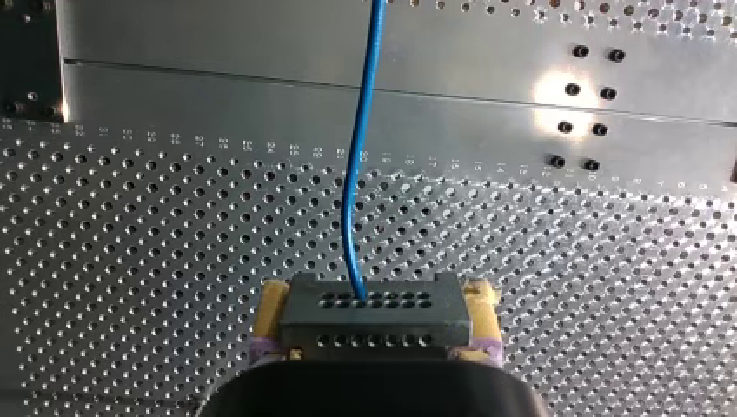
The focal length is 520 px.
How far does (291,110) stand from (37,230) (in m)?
0.254

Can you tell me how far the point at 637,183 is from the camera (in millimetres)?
465

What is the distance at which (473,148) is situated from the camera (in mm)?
453

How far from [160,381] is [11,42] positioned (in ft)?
1.070

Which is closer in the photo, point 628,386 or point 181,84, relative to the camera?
point 181,84

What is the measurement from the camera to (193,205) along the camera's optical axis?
1.525ft

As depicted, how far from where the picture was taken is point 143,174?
46.0 cm

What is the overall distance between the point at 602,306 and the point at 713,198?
5.38 inches

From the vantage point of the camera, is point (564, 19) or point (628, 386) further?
point (628, 386)

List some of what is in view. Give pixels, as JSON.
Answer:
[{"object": "blue cable", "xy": [353, 174]}, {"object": "dark grey connector", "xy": [376, 313]}]

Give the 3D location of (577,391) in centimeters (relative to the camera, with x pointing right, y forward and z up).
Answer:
(20.9, 53.0, -17.0)

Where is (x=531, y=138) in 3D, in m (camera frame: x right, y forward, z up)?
(0.138, 0.451, 0.073)

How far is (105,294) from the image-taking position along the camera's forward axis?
0.489m

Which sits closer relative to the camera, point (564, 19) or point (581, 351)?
point (564, 19)

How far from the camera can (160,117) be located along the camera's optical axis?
1.448 feet

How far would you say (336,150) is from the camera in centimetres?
45.2

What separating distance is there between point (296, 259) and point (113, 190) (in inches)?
6.68

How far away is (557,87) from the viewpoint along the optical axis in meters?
0.439
